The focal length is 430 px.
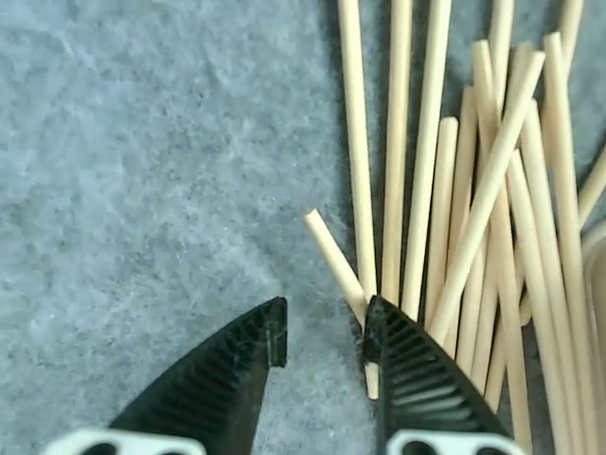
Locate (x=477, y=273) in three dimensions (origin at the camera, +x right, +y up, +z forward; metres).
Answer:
(0.056, -0.016, 0.147)

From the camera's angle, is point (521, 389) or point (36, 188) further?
point (521, 389)

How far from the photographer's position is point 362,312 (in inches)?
5.74

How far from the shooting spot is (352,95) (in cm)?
13.3

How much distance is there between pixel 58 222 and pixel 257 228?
0.201 feet

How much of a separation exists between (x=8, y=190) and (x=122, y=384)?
2.85 inches

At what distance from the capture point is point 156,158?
133mm

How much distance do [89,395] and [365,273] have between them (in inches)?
4.05

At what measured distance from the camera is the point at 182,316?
0.145 m

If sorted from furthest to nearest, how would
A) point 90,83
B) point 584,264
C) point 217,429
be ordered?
point 584,264
point 90,83
point 217,429

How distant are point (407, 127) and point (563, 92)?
0.166 ft

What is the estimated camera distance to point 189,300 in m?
0.144

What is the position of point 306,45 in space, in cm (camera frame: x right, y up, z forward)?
(-0.2, 5.6, 13.1)

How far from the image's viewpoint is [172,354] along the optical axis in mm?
147

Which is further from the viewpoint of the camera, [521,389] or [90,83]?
[521,389]

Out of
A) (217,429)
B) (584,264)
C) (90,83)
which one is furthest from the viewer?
(584,264)

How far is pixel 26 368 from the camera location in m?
0.142

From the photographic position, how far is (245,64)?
130mm

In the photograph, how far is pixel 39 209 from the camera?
5.19 inches

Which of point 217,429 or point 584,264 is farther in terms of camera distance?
point 584,264

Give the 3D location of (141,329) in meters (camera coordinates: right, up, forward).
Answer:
(-0.058, -0.034, 0.144)

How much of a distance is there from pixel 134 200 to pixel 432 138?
97mm

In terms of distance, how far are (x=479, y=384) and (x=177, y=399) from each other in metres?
0.117
